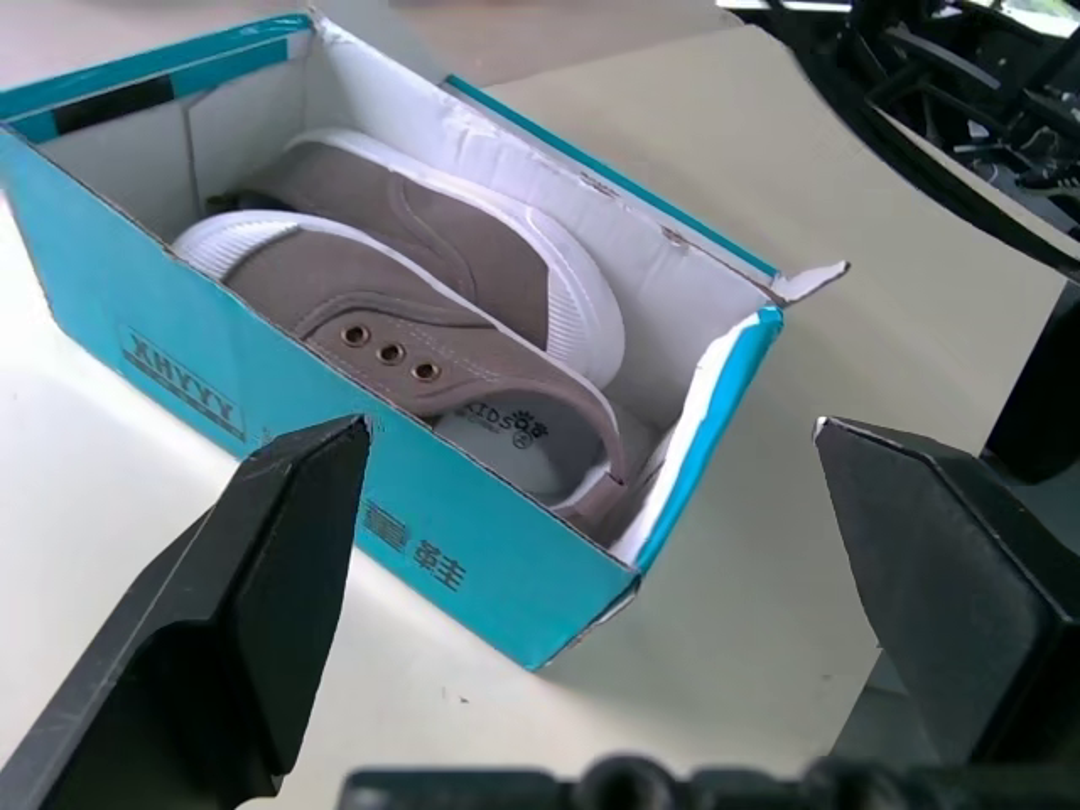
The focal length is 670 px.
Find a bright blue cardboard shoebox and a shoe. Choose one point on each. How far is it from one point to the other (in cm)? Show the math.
Bright blue cardboard shoebox: at (118, 151), depth ~ 18.7 cm
Shoe: at (485, 243), depth ~ 22.0 cm
Gap in the image plane ~ 10.4 cm
Depth gap = 22.0 - 18.7 = 3.3 cm
Straight-line distance = sqrt(gap in the image plane**2 + depth gap**2) = sqrt(10.4**2 + 3.3**2) = 10.9 cm
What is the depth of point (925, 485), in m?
0.076
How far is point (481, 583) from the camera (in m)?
0.174
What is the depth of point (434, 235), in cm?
22.1
